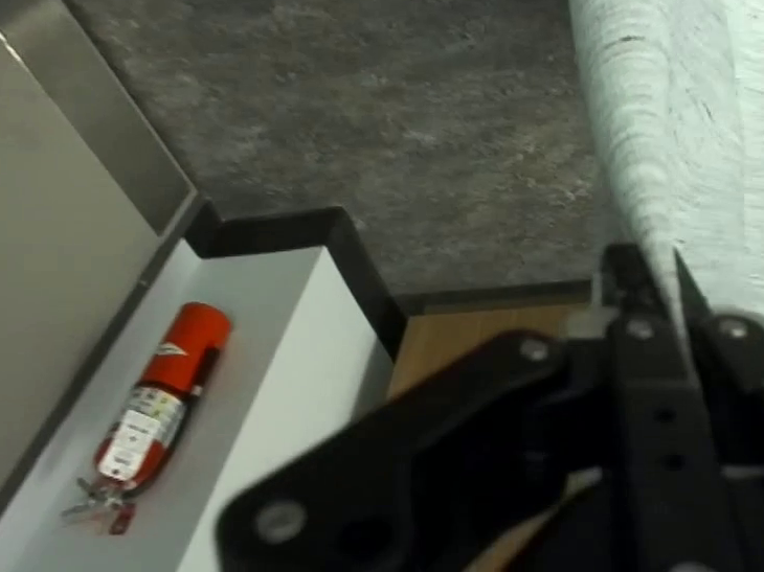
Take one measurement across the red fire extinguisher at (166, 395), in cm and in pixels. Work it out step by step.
Real span ≈ 53.6 cm
Edges: (100, 509), (217, 309)
Span in the image = sqrt((217 - 100)^2 + (509 - 309)^2) = 232 px
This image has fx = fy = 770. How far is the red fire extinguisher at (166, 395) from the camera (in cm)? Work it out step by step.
Depth = focal length * real span / span in the image = 770 * 53.6 / 232 = 177.9 cm
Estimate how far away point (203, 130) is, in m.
2.077
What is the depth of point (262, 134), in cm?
205.0
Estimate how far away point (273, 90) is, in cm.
193.2
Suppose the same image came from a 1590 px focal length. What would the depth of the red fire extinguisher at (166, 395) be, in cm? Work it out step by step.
Depth = focal length * real span / span in the image = 1590 * 53.6 / 232 = 367.3 cm
